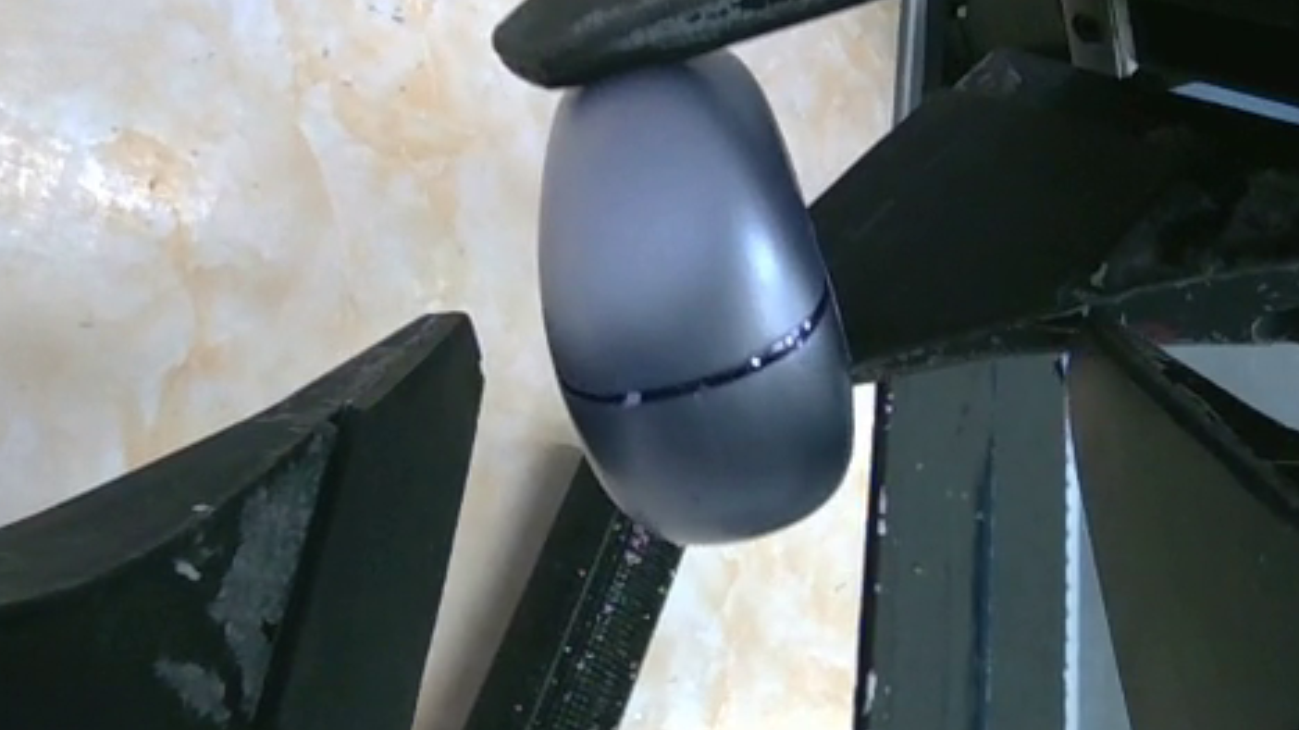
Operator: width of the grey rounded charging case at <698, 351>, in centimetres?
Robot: about 2.8 cm
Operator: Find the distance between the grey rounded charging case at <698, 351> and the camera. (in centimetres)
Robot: about 11.0 cm
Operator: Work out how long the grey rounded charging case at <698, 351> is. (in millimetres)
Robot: about 48 mm
